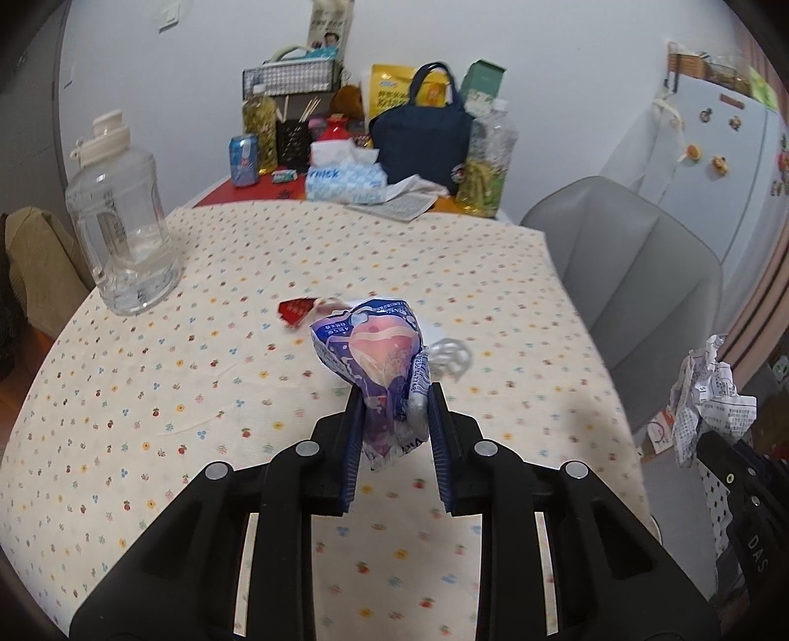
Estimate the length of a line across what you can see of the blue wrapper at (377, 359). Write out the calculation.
Real size: about 6.7 cm
Edges: (353, 308), (418, 445)
Size in the image = sqrt((418 - 353)^2 + (445 - 308)^2) = 152 px
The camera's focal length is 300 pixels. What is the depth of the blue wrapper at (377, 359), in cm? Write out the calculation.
Distance = focal length * real size / size in the image = 300 * 6.7 / 152 = 13.2 cm
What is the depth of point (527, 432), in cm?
22.1
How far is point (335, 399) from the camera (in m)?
0.23
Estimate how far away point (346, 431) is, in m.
0.09
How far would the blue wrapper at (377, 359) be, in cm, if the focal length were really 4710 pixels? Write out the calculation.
Distance = focal length * real size / size in the image = 4710 * 6.7 / 152 = 207.6 cm
